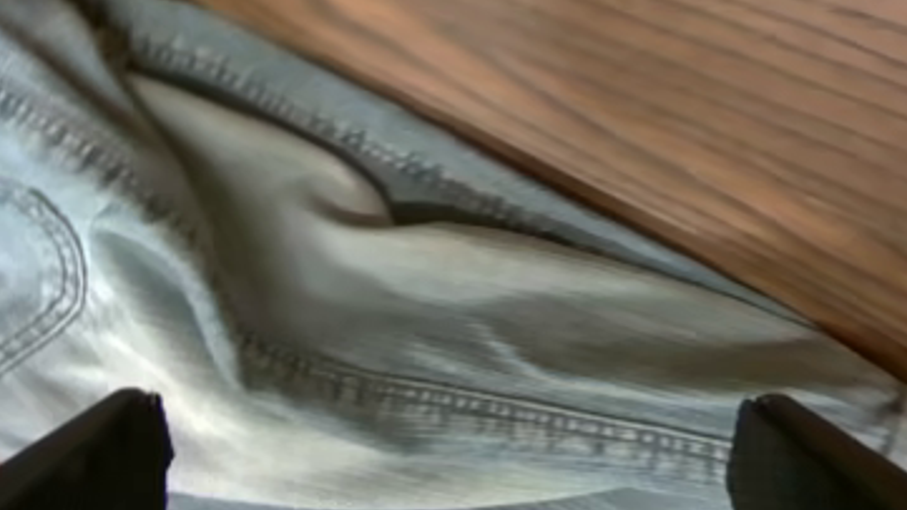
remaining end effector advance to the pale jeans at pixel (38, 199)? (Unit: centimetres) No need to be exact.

17 cm

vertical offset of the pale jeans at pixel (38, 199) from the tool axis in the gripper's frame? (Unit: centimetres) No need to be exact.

down 6 cm

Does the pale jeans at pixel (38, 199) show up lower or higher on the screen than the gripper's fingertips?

higher

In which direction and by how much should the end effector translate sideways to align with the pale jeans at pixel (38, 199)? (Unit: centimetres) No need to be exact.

left 14 cm

